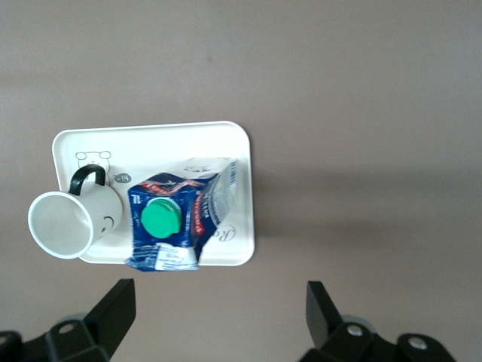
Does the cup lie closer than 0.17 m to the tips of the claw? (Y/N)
N
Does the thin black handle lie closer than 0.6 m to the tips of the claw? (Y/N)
Y
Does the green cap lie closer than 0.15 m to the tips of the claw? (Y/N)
Y
